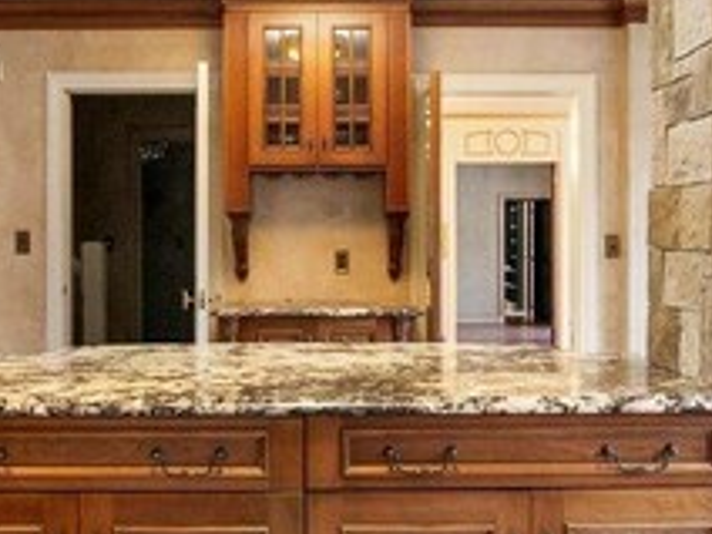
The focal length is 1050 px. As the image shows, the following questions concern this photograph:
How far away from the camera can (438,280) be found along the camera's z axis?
497 cm

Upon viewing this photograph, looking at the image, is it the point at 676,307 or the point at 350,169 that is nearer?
the point at 676,307

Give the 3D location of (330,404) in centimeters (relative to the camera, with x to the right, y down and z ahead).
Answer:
(-5, 27, 206)

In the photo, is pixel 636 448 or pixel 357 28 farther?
pixel 357 28

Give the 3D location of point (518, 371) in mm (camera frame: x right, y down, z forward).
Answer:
(372, 237, 2469)

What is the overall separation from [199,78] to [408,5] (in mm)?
1055

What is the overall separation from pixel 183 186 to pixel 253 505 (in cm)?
546

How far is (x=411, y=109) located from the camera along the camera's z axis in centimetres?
505

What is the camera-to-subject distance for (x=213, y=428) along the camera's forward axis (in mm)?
2070

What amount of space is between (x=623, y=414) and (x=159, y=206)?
18.1 feet

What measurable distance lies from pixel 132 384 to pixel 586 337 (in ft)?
11.5

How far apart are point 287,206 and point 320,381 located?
3.05 m

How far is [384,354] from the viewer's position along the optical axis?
2734 mm

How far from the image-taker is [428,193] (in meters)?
5.11

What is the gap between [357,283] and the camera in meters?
5.30

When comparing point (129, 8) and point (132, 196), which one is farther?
point (132, 196)

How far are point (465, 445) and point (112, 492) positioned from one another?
70cm

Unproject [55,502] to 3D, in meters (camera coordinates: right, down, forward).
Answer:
(-0.59, 0.46, 2.06)

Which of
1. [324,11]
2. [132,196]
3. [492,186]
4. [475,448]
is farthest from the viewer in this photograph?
[492,186]

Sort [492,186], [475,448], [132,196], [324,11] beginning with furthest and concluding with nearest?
1. [492,186]
2. [132,196]
3. [324,11]
4. [475,448]

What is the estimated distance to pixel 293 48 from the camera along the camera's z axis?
16.0 ft

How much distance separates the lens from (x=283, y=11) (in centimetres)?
484

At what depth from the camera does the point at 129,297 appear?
722cm
